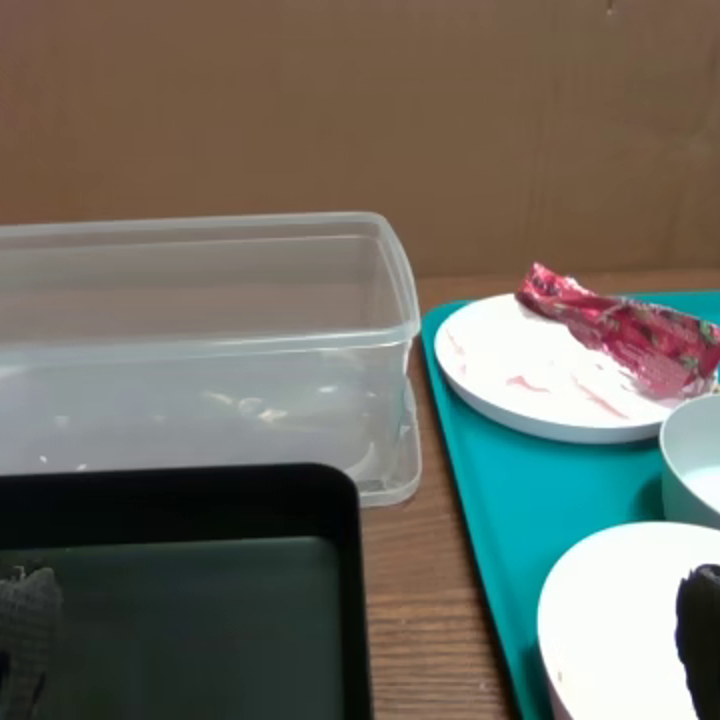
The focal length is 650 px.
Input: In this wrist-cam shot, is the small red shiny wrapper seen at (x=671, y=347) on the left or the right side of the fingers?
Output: right
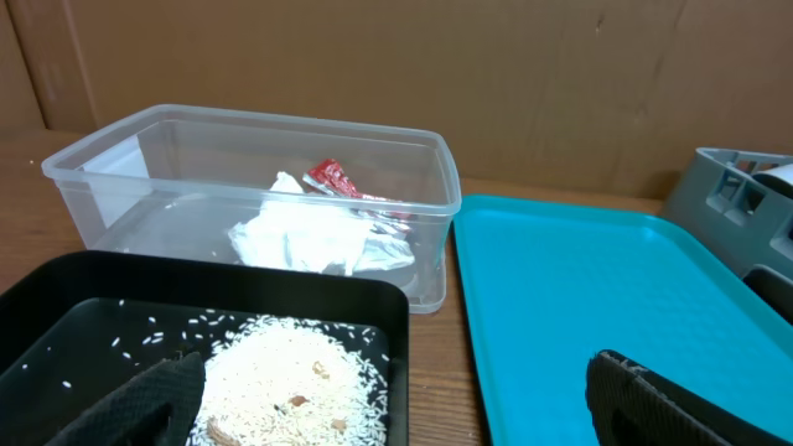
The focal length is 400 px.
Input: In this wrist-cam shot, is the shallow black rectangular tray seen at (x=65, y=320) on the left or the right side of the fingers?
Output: left
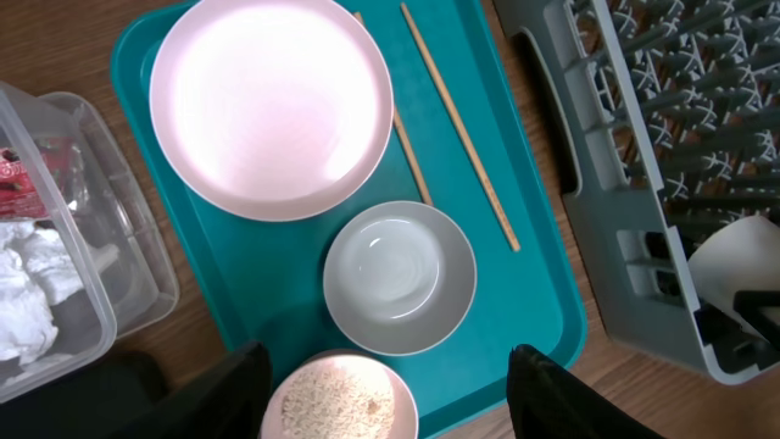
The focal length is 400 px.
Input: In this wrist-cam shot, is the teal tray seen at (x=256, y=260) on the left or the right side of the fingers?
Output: left
